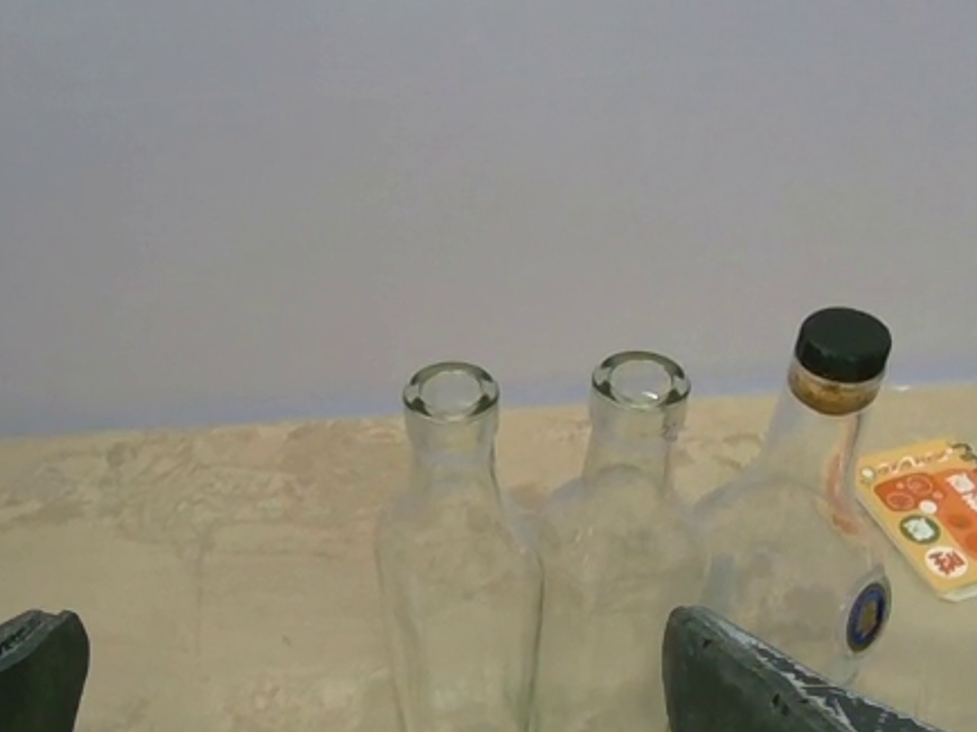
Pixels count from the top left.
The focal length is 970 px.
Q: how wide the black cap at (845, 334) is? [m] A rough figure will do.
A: 0.03 meters.
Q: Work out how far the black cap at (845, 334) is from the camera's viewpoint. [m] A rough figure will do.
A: 0.31 meters.
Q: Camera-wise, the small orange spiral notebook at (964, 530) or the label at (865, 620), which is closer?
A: The label.
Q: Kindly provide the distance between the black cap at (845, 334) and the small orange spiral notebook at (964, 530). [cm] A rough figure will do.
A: 32 centimeters.
